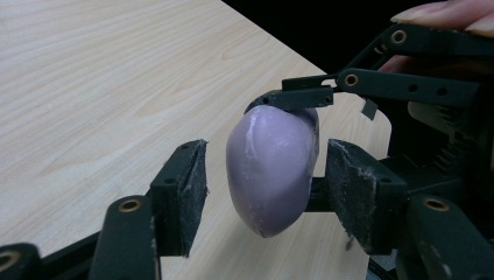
object width the lilac soap bar: 0.034m
approx. length of the lilac soap bar: 0.051m
the lilac soap bar distance to camera: 0.091m
